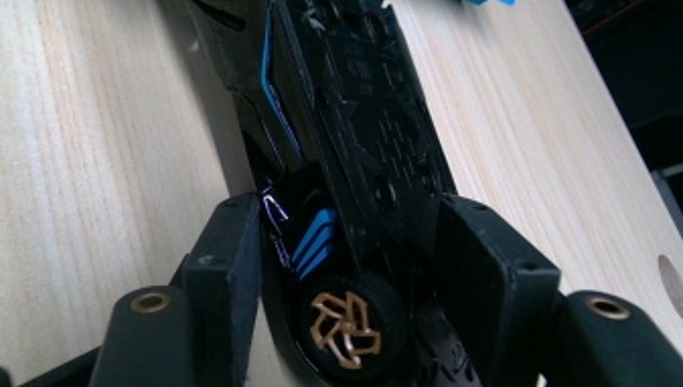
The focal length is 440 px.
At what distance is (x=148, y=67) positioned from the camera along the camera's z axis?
0.112 m

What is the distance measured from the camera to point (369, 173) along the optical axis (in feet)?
0.303

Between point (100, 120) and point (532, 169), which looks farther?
point (532, 169)

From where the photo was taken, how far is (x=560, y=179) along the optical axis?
0.266 m

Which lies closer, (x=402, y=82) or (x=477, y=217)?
(x=477, y=217)

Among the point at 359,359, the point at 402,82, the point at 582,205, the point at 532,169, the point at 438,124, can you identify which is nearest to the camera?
the point at 359,359

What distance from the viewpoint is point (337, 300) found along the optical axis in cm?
8.3

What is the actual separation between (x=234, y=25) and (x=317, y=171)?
0.038 meters

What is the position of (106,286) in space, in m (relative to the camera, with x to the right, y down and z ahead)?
(-0.048, 0.019, 0.087)

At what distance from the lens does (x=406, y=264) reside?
0.301ft

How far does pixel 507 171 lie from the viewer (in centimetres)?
22.5

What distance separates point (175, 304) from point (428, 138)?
0.245 feet

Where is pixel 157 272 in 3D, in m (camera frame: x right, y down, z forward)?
(-0.041, 0.018, 0.094)

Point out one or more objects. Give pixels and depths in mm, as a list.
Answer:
- gold-spoked wheel (345,327): 83 mm

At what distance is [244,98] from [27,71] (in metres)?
0.048

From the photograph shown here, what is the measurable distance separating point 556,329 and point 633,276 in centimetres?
26.4

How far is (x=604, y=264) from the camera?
26.2 centimetres

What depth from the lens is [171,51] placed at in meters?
0.118
